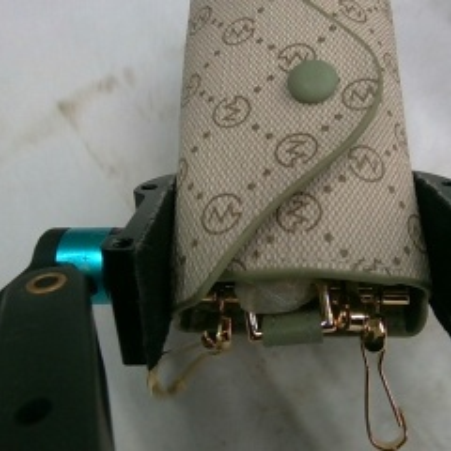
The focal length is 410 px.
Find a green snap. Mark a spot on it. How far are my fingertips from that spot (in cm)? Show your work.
Where the fingertips would meet: at (294, 248), depth: about 11.2 cm
Green snap: at (314, 79), depth: about 9.1 cm
Ahead = object depth - fingertip depth = 9.1 - 11.2 = -2.1 cm
Right of the fingertips: about 0.3 cm
Down from the fingertips: about -3.9 cm
Distance = sqrt(ahead^2 + right^2 + down^2) = sqrt((-2.1)^2 + 0.3^2 + (-3.9)^2) = 4.4 cm
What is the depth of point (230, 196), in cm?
8.7
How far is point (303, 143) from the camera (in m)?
0.09
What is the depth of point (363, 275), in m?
0.08
